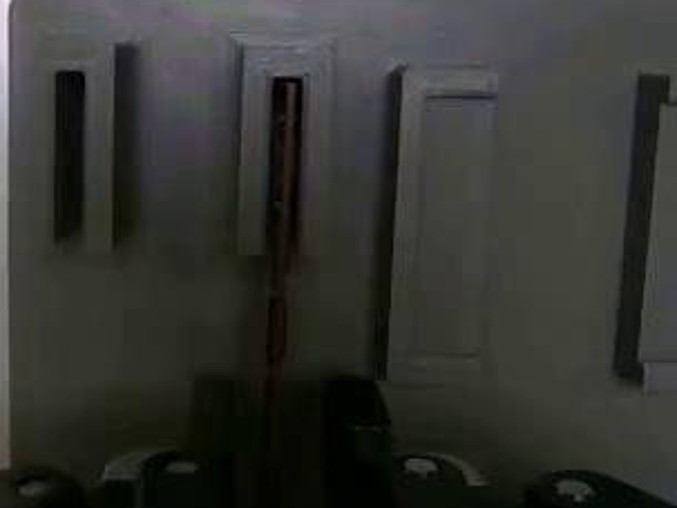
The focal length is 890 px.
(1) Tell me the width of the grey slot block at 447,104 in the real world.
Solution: Somewhere near 1.7 cm.
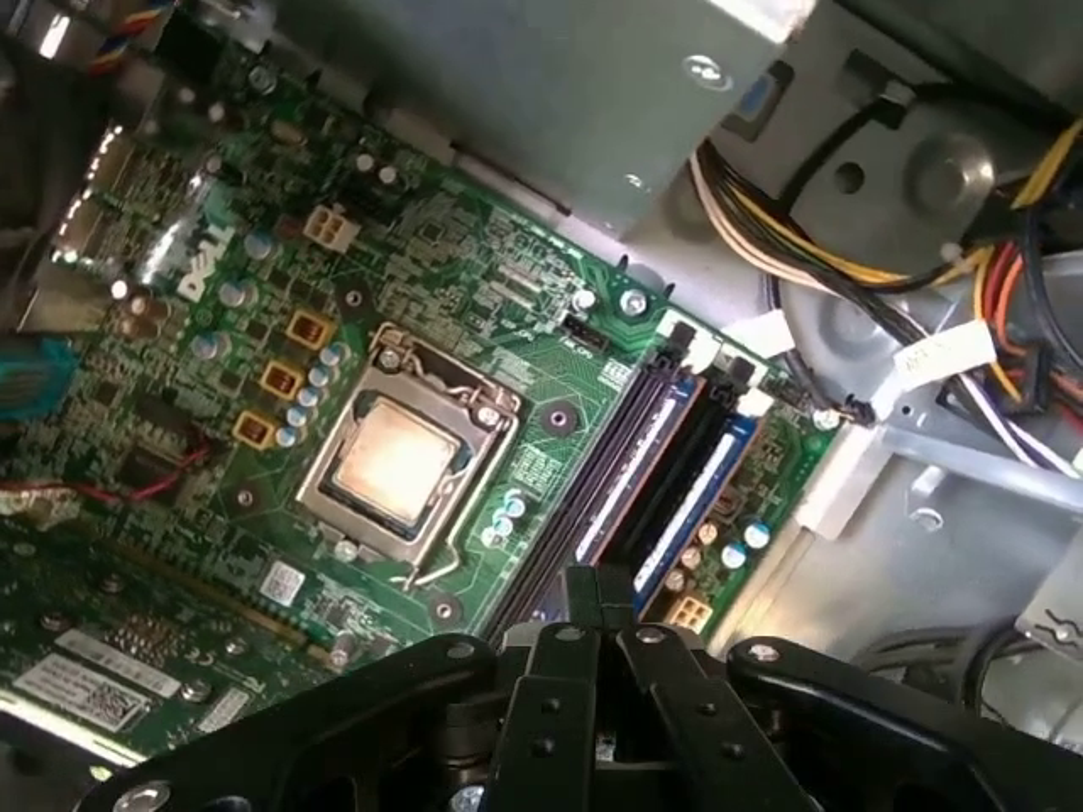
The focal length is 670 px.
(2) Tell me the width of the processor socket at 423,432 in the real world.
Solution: Somewhere near 5.0 cm.
